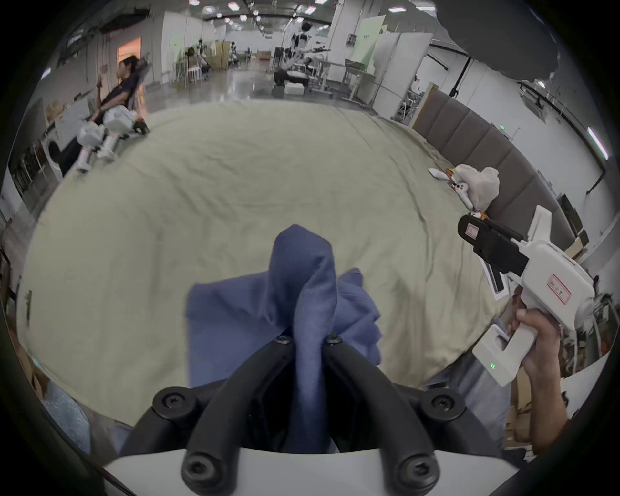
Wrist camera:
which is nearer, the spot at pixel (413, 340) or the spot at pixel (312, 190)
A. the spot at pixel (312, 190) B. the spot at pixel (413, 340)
B

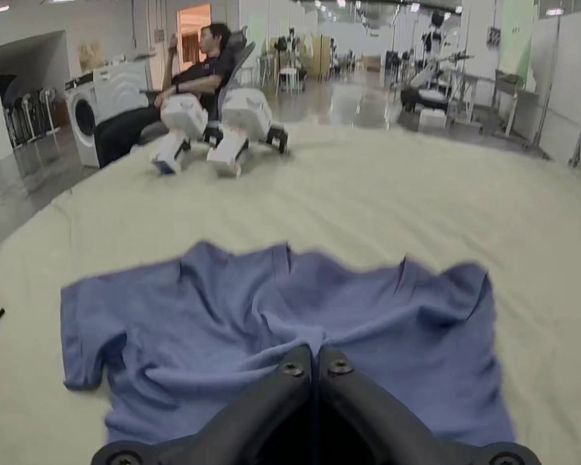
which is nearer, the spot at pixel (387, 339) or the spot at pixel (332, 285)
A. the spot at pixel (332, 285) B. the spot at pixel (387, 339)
B

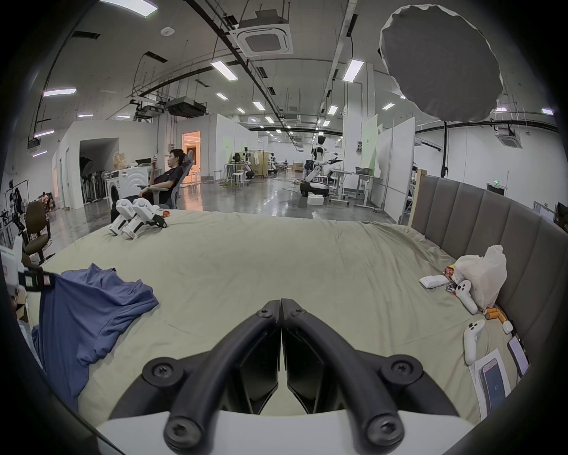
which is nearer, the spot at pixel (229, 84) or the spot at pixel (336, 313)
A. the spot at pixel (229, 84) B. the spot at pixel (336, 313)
B

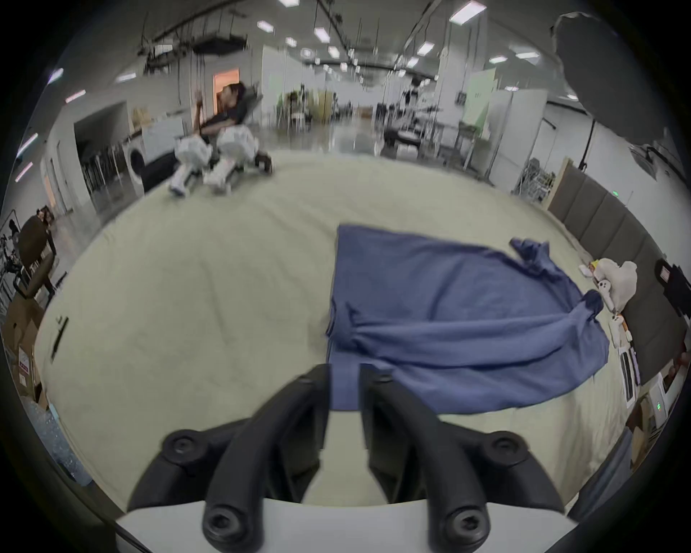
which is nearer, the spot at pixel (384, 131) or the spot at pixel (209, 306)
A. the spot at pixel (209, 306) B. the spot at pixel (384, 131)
A

